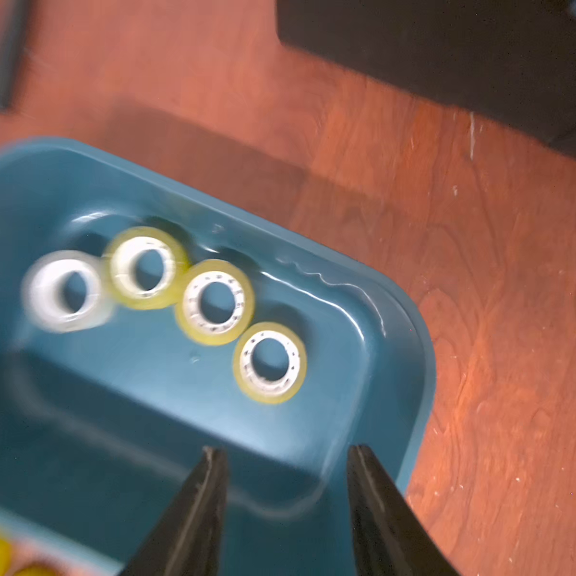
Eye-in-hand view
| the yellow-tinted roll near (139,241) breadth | 0.05 meters |
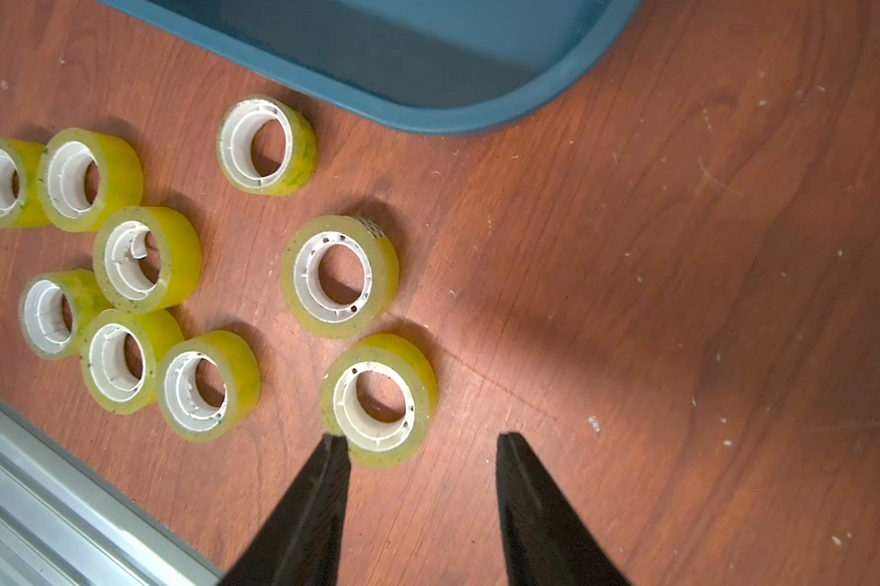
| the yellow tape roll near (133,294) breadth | 0.05 meters |
